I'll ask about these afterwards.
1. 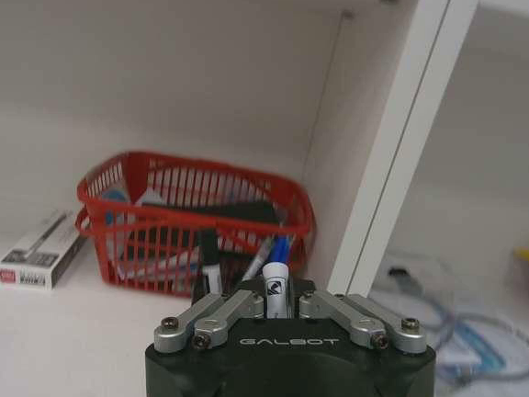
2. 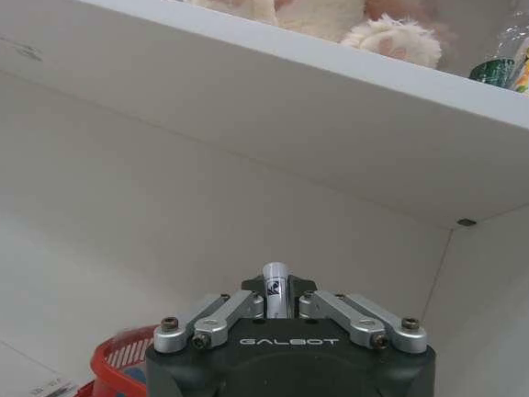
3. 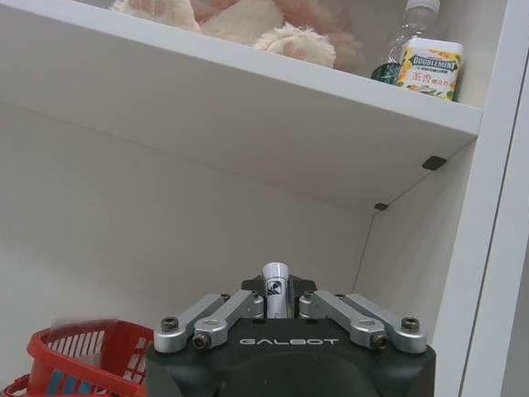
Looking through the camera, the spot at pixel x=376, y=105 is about 22 centimeters away.
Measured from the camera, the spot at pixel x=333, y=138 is 28 centimeters away.
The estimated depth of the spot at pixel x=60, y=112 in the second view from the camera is 49 centimeters.
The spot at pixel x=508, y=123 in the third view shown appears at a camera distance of 21 centimeters.
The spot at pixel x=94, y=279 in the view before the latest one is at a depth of 43 centimeters.
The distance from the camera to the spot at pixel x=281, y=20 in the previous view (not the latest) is 34 centimeters.
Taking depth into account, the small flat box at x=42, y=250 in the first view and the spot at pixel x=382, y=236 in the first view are 37 centimeters apart.
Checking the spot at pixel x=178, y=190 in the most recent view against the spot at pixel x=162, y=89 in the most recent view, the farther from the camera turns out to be the spot at pixel x=178, y=190 in the most recent view.
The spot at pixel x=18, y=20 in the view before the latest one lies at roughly 30 centimeters from the camera.
